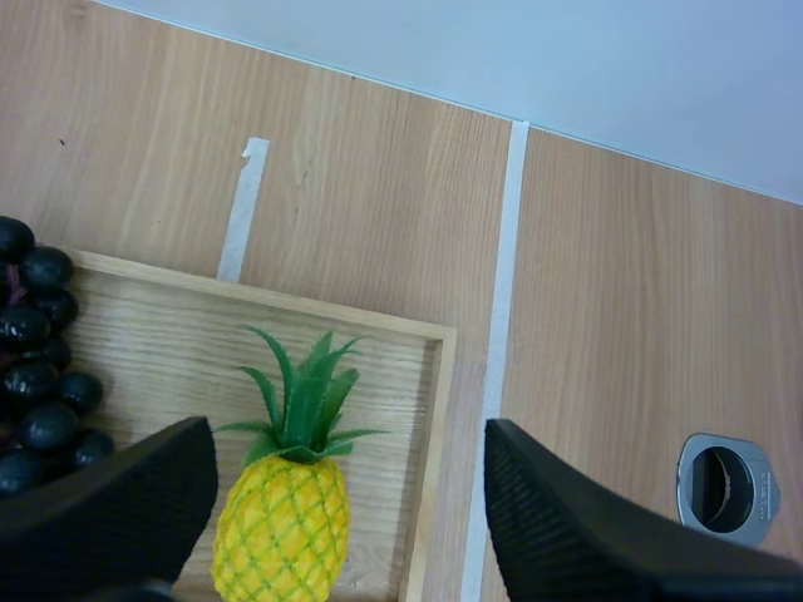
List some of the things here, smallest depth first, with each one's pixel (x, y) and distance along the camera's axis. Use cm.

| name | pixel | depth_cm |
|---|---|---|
| yellow toy pineapple | [282, 528] | 19.8 |
| black grape bunch | [44, 403] | 20.6 |
| wooden tray | [167, 348] | 25.2 |

